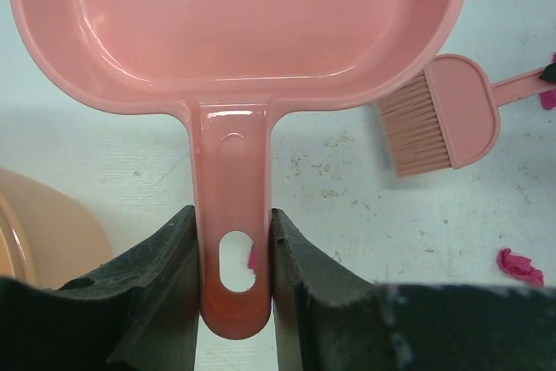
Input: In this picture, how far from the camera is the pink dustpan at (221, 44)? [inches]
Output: roughly 5.4 inches
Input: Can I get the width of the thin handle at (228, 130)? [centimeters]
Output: roughly 2.3 centimeters
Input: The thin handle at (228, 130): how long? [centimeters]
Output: roughly 7.8 centimeters
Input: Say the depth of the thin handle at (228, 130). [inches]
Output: roughly 4.6 inches
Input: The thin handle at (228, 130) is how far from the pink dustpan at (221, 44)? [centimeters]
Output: roughly 4.2 centimeters
